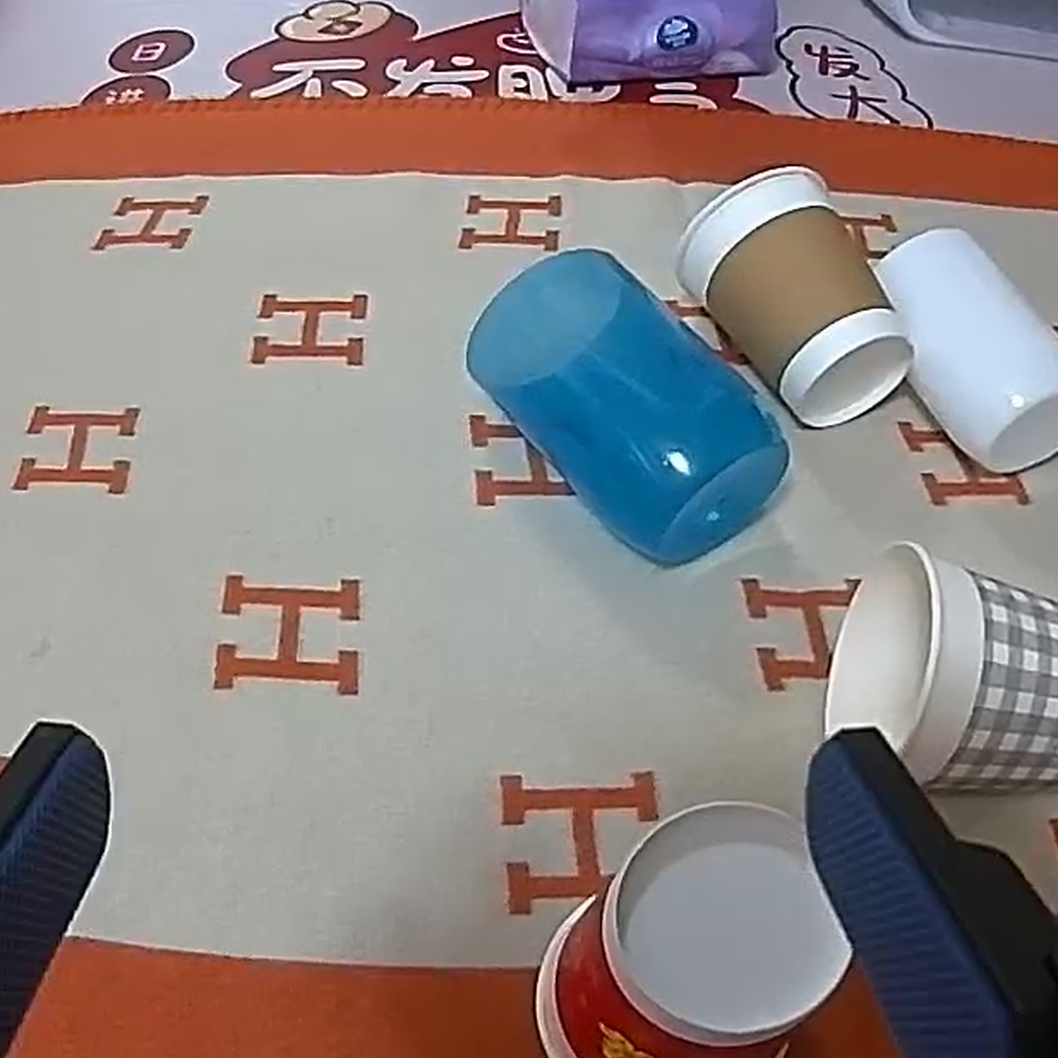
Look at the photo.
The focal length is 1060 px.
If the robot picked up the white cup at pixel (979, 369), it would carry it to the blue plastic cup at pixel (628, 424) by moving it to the left in the frame.
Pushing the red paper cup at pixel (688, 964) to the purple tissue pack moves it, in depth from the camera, farther
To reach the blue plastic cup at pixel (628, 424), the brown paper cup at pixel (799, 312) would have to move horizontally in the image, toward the left.
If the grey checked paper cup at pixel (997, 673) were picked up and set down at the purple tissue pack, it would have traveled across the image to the left.
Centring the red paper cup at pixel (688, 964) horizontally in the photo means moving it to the left.
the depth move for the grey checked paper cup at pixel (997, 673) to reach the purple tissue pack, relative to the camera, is farther
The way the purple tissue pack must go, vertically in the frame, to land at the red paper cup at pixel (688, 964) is down.
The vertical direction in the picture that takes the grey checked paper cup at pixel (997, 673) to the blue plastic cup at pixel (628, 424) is up.
